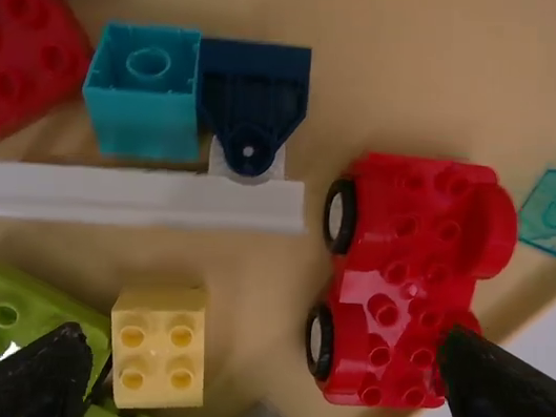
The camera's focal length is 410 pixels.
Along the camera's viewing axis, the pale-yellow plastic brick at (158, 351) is 14 centimeters out.
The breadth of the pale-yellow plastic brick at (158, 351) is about 3 centimeters.
